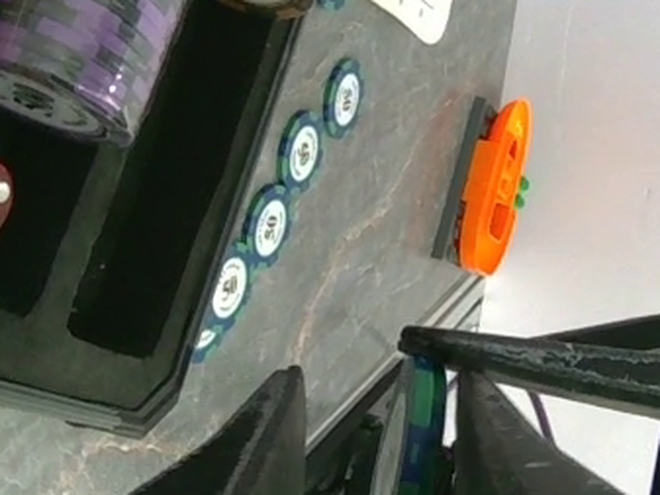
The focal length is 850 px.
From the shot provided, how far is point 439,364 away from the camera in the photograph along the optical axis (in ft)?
0.47

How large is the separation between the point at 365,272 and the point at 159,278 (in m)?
0.30

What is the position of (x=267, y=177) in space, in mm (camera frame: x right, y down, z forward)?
(-27, -31, 381)

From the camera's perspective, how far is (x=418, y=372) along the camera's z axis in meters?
0.14

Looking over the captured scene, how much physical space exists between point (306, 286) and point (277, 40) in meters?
0.21

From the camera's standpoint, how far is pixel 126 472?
0.34 m

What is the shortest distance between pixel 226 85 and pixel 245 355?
18.8 cm

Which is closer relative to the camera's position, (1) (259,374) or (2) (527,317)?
(1) (259,374)

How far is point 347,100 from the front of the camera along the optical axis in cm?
43.4

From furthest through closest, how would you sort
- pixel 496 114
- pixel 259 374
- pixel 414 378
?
pixel 496 114
pixel 259 374
pixel 414 378

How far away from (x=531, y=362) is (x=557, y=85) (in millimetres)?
609

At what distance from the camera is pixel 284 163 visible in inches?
15.29

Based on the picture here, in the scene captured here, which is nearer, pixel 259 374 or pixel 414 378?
pixel 414 378

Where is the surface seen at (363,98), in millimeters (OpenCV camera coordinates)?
(19, -80, 457)

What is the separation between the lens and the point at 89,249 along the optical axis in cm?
18.7

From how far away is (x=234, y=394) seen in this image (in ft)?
1.33

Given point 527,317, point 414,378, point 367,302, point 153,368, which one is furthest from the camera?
point 527,317

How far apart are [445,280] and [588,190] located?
0.502ft

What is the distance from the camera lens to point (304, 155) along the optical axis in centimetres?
40.5

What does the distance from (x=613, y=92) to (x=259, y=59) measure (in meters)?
0.52

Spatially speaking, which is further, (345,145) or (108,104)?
(345,145)

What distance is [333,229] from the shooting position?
462 millimetres

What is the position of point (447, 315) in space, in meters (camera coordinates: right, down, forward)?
(0.103, 0.060, 0.730)
